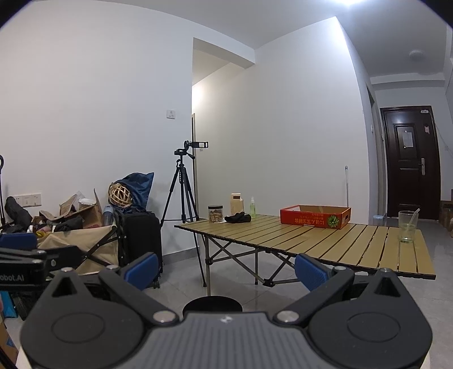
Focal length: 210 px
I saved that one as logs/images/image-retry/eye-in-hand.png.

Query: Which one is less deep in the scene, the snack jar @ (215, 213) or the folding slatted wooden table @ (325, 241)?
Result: the folding slatted wooden table
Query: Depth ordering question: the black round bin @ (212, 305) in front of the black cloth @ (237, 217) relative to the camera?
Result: yes
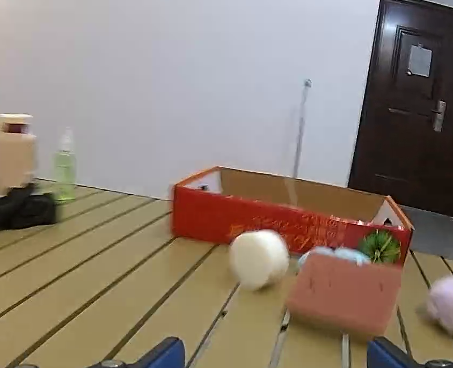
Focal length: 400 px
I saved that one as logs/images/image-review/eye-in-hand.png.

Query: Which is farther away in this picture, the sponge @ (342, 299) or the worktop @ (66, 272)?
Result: the worktop
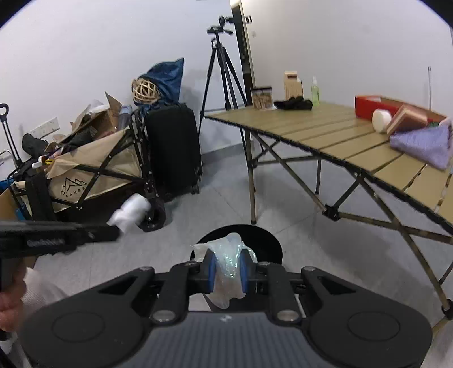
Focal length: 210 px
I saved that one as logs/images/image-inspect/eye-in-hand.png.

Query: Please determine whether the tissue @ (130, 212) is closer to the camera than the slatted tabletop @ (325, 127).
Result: yes
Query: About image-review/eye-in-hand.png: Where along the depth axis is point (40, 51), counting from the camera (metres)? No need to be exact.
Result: 2.1 m
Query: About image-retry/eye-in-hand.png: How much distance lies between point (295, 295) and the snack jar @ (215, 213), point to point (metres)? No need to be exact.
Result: 0.7 m
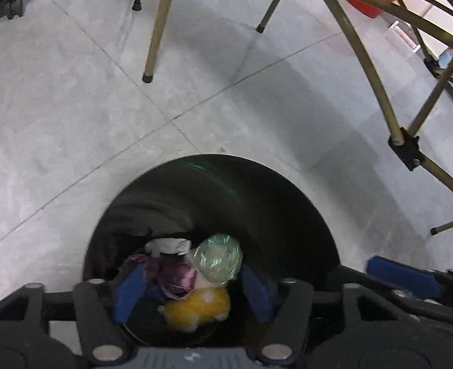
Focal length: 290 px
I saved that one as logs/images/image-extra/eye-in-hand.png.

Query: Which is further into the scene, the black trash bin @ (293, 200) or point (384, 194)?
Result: point (384, 194)
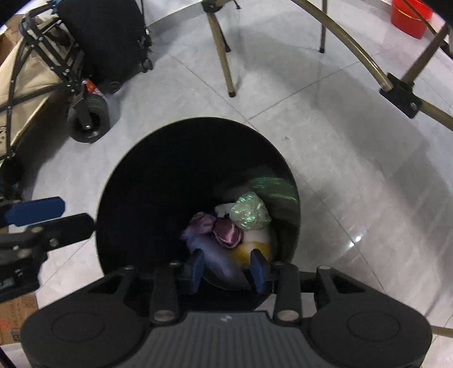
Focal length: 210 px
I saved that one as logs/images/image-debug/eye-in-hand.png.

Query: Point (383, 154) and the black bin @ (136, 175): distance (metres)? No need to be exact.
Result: 0.6 m
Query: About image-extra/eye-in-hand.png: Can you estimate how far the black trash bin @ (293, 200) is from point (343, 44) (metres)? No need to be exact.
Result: 1.0 m
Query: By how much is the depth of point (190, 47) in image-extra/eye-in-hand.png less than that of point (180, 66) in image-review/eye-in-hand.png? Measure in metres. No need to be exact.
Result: 1.2 m
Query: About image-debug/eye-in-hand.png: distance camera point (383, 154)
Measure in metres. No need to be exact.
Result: 0.4 m
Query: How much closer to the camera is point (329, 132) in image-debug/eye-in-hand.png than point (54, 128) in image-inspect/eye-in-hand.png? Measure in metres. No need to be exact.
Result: 0.5 m
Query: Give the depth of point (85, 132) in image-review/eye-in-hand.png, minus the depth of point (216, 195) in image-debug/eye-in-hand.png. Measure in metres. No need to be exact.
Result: 1.7 m
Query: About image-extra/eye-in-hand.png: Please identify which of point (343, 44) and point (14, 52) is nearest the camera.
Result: point (14, 52)
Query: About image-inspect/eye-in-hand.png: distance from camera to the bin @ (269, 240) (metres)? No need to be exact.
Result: 0.5 m
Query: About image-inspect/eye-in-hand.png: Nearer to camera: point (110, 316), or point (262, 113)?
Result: point (110, 316)
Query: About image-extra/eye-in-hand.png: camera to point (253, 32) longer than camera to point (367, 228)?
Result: yes
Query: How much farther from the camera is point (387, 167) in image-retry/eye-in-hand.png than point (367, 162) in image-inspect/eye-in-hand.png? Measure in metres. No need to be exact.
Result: 2.9 m
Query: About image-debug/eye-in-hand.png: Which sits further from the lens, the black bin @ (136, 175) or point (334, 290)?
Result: the black bin @ (136, 175)
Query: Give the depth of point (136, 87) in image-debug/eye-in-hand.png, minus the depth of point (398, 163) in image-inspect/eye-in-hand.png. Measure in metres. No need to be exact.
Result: 0.4 m
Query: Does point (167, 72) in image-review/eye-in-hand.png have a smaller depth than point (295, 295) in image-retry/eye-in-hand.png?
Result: no
